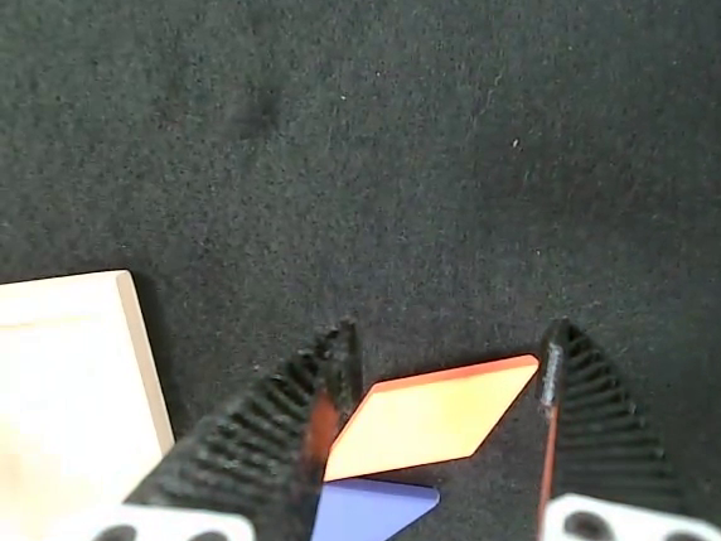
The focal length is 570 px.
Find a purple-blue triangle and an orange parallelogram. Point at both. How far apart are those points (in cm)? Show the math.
Purple-blue triangle: pixel (359, 512), depth ≈ 17.3 cm
Orange parallelogram: pixel (430, 418), depth ≈ 16.5 cm
Offset across the image ≈ 3.7 cm
Depth offset = 17.3 - 16.5 = 0.8 cm
Total distance = sqrt(offset across the image^2 + depth offset^2) = sqrt(3.7^2 + 0.8^2) = 3.8 cm
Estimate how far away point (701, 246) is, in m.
0.157
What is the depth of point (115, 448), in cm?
17.6
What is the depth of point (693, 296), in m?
0.160
